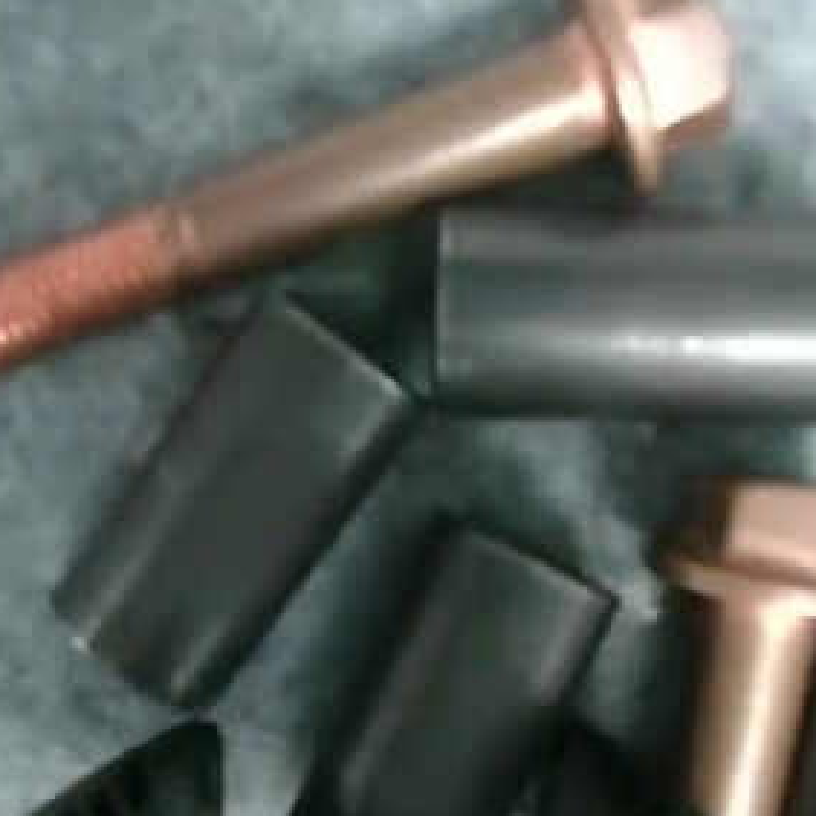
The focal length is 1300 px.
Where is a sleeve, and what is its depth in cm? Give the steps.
Location: (449, 727)
Edge pixels: (362, 694), (525, 777)
Apparent size = √((525 − 362)² + (777 − 694)²) = 183 px
Actual size ≈ 1.5 cm
Depth = focal length × actual size ÷ apparent size = 1300 × 1.5 ÷ 183 = 10.7 cm
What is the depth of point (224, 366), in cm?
10.7
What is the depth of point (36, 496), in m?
0.119
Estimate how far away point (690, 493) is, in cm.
11.4
